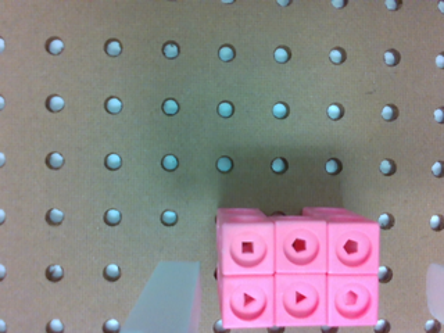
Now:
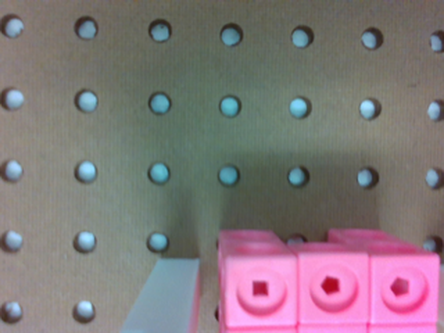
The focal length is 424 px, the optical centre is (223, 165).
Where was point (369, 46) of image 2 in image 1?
[335, 61]
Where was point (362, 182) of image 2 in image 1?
[329, 170]
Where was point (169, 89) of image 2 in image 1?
[178, 96]
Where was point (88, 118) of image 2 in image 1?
[114, 119]
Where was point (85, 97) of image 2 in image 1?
[112, 102]
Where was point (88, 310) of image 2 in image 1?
[115, 271]
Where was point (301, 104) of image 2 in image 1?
[282, 108]
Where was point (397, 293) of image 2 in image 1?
[349, 251]
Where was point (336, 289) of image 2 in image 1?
[303, 248]
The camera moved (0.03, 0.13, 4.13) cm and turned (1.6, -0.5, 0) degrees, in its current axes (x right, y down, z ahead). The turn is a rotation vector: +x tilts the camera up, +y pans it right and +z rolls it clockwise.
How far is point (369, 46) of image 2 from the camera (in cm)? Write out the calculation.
In image 1: (335, 61)
Lens distortion: small
Without the rotation = (335, 61) rotated by (-1.6, 0.5, 0) degrees = (338, 73)
Parallax in x = 338 - 369 = -31 px
Pixels from centre = 338 - 223 = 115 px
Depth = (focal length * move right - pixels from centre * move ahead) / parallax = (424 * 0.03 - 115 * 4.13) / (-31) = (12.72 - 474.95) / (-31) = -462.23 / (-31) = 14.9 cm
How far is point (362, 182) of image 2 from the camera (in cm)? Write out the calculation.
In image 1: (329, 170)
Lens distortion: small
Without the rotation = (329, 170) rotated by (-1.6, 0.5, 0) degrees = (333, 182)
Parallax in x = 333 - 362 = -29 px
Pixels from centre = 333 - 223 = 110 px
Depth = (focal length * move right - pixels from centre * move ahead) / parallax = (424 * 0.03 - 110 * 4.13) / (-29) = (12.72 - 454.3) / (-29) = -441.58 / (-29) = 15.2 cm
